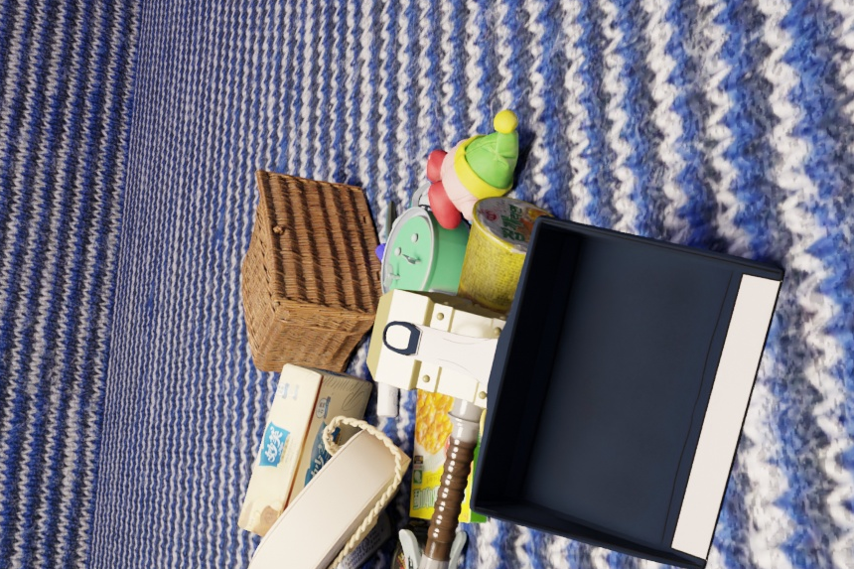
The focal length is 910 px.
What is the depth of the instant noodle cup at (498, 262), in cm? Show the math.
Edges: (517, 199), (473, 301)
Real size ~ 11.0 cm
Size in pixels = sqrt((517 - 473)**2 + (301 - 199)**2) = 111 px
Distance = focal length * real size / size in pixels = 910 * 11.0 / 111 = 90.2 cm
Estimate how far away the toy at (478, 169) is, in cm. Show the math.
Edges: (428, 198), (518, 143)
Real size ~ 11.2 cm
Size in pixels = sqrt((518 - 428)**2 + (198 - 143)**2) = 105 px
Distance = focal length * real size / size in pixels = 910 * 11.2 / 105 = 97.1 cm
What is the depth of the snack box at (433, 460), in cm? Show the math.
Edges: (435, 393), (429, 519)
Real size ~ 13.8 cm
Size in pixels = sqrt((435 - 429)**2 + (519 - 393)**2) = 126 px
Distance = focal length * real size / size in pixels = 910 * 13.8 / 126 = 99.7 cm
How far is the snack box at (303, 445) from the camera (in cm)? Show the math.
Edges: (313, 368), (261, 535)
Real size ~ 22.0 cm
Size in pixels = sqrt((313 - 261)**2 + (535 - 368)**2) = 175 px
Distance = focal length * real size / size in pixels = 910 * 22.0 / 175 = 114.4 cm
